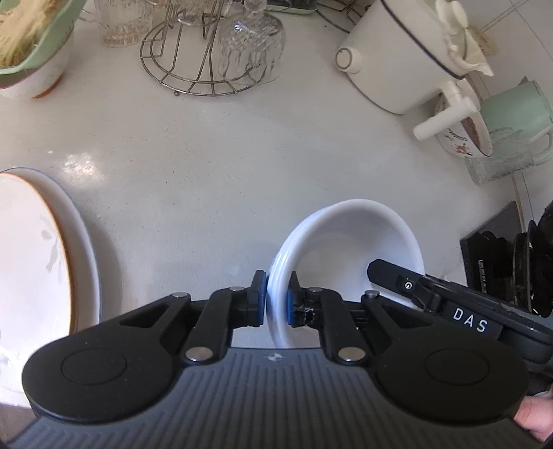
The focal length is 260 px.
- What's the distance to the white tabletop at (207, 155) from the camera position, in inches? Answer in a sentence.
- Relative to the camera, the white tabletop at (207, 155) sits at a depth of 9.4 inches.
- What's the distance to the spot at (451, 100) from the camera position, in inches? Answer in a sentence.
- Relative to the camera, the spot at (451, 100) sits at a depth of 10.5 inches.
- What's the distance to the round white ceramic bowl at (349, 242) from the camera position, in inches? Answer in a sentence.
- Relative to the camera, the round white ceramic bowl at (349, 242) sits at a depth of 7.6 inches.
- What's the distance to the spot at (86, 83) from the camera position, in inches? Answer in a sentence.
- Relative to the camera, the spot at (86, 83) sits at a depth of 8.0 inches.
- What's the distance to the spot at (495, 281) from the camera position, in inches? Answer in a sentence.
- Relative to the camera, the spot at (495, 281) sits at a depth of 15.6 inches.
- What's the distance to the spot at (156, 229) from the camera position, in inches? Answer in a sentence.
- Relative to the camera, the spot at (156, 229) sits at a depth of 8.2 inches.
